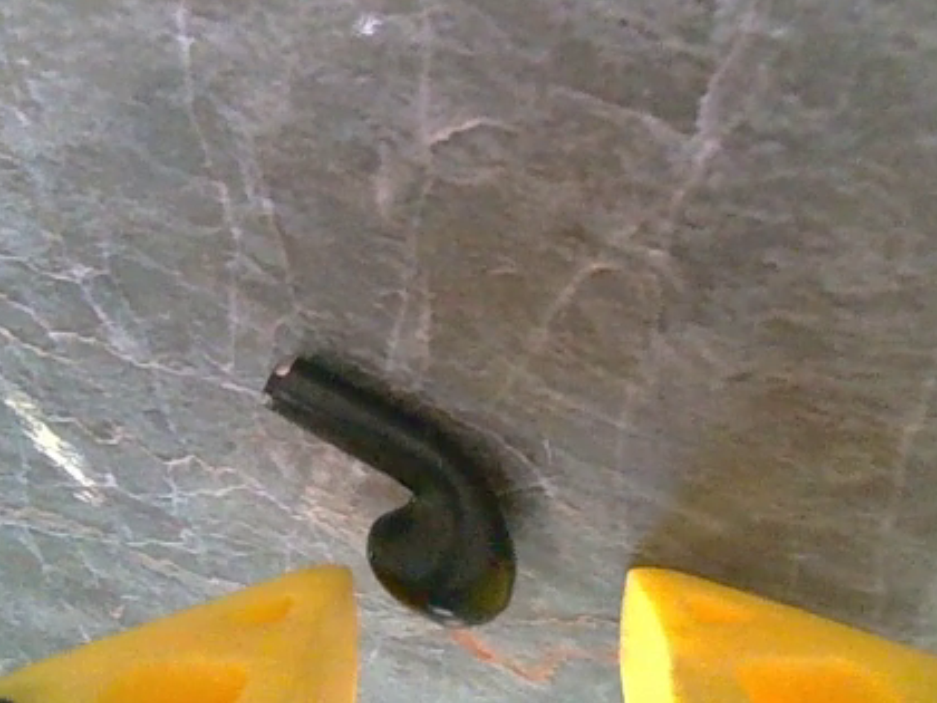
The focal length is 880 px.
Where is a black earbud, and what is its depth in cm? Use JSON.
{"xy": [416, 503], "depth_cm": 8.7}
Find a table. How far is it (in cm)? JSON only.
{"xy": [703, 61], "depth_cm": 6.1}
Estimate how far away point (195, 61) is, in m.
0.075
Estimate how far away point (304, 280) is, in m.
0.084
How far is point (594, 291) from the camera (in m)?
0.073
